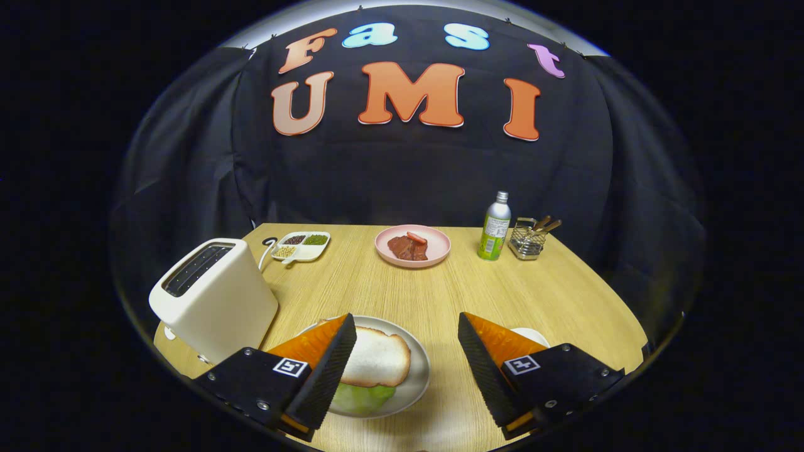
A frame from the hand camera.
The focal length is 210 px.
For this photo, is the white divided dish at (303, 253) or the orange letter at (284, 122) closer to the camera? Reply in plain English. The white divided dish.
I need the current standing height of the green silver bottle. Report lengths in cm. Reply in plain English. Its top is 20.0 centimeters up.
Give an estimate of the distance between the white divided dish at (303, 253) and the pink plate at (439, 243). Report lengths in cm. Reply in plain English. roughly 37.7 centimeters
